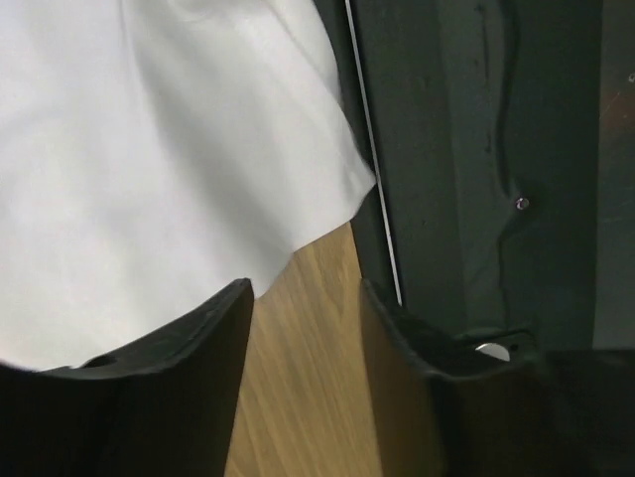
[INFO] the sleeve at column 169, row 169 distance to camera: 7.8 in
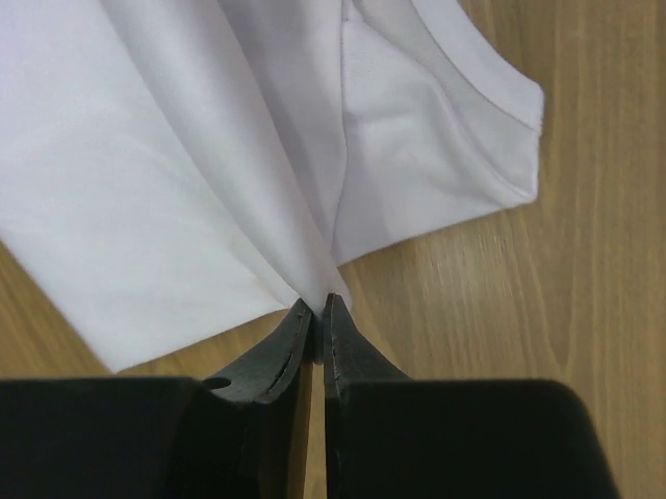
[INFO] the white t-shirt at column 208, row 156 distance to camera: 6.4 in
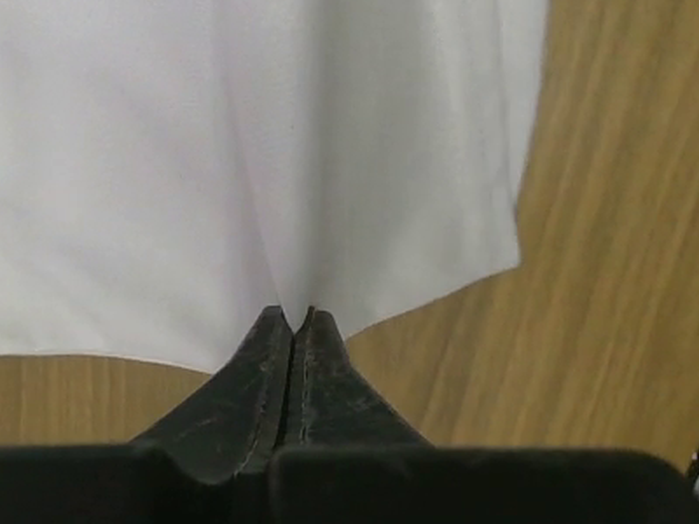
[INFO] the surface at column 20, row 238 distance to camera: 7.3 in
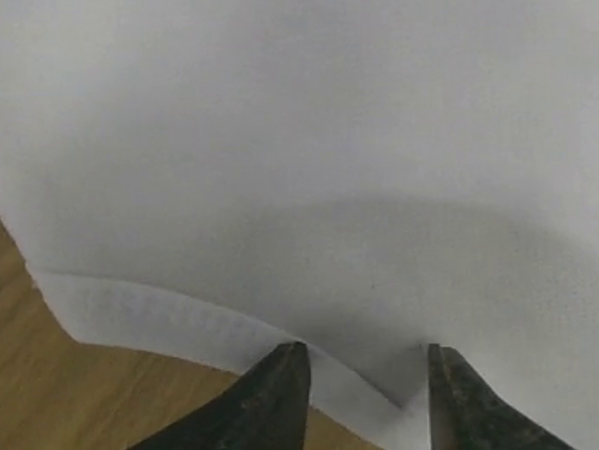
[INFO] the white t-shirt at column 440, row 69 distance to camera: 5.4 in
